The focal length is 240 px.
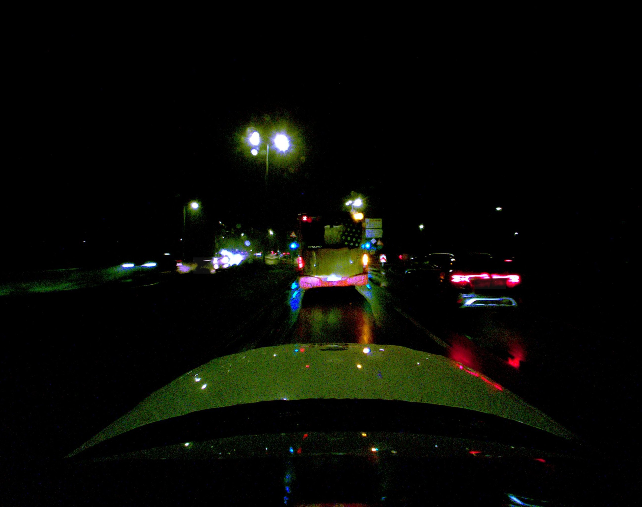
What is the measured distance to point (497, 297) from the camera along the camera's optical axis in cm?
528

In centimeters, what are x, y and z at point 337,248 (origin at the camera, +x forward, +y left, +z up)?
(822, -42, 13)

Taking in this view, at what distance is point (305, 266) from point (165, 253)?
3357 centimetres

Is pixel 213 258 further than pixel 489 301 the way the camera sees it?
Yes

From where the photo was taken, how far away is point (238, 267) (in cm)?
1139

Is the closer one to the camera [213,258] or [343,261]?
[343,261]

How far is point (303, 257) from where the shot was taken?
8189 mm

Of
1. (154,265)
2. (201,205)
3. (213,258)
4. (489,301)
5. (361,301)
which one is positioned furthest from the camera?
(201,205)

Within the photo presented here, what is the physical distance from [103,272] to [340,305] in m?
19.8

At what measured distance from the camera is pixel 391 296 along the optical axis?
27.5ft

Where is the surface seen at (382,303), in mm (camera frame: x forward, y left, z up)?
(7309, -1717, -1534)

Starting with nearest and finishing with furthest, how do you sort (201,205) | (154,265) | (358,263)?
(358,263), (154,265), (201,205)

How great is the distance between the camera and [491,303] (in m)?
5.18

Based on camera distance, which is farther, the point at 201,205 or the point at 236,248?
the point at 201,205

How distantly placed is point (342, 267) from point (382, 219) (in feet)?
78.9

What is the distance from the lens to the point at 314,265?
818cm

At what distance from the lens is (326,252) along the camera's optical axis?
8211 mm

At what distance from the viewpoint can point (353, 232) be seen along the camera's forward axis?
8.30 metres

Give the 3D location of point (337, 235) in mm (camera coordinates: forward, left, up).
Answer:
(8222, -404, 556)

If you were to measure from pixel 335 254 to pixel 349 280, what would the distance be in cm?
99

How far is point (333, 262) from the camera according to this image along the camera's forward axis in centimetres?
823

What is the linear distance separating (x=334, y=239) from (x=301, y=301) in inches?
92.5

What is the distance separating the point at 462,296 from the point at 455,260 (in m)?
0.95
